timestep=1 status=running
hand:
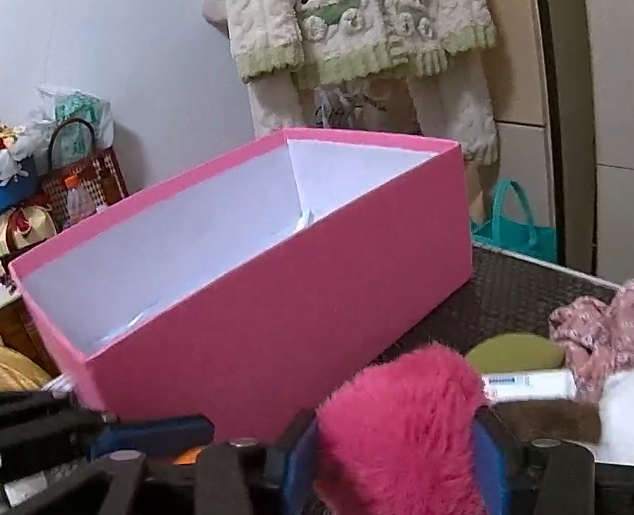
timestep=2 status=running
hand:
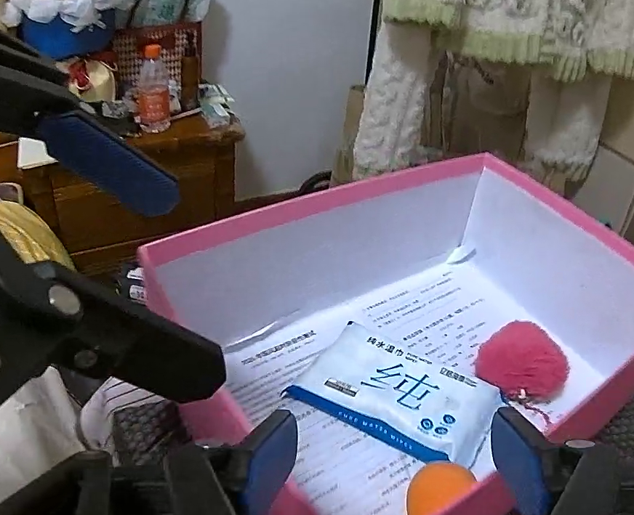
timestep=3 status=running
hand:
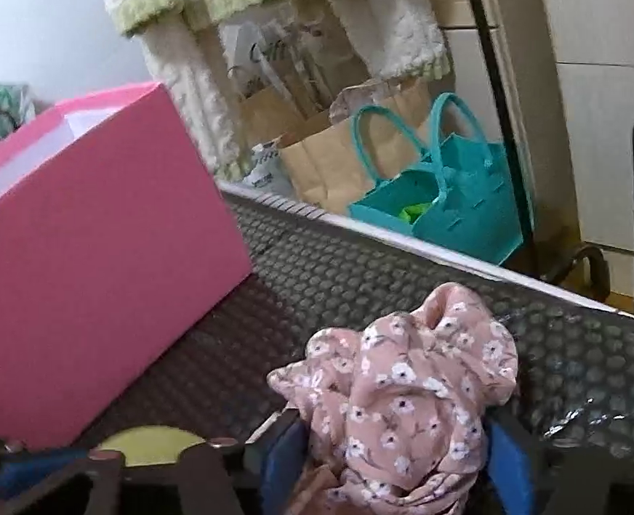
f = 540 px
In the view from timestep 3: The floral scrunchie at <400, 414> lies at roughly 12.0 cm from the camera.
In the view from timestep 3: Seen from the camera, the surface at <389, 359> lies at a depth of 12.4 cm.
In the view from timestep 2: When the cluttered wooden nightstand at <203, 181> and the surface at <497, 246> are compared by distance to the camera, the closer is the surface at <497, 246>.
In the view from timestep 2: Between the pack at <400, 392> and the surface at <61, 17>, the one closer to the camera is the pack at <400, 392>.
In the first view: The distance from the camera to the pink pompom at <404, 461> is 12.3 cm.
